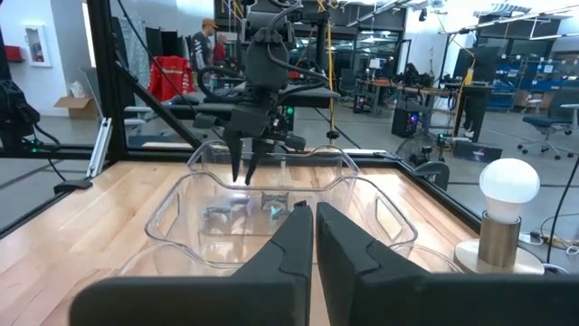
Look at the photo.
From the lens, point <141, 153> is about 0.75 m away.
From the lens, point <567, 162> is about 3.47 m away.
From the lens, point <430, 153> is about 2.48 m away.
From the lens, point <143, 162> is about 0.74 m away.
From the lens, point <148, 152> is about 0.76 m away.
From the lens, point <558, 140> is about 3.75 m away.
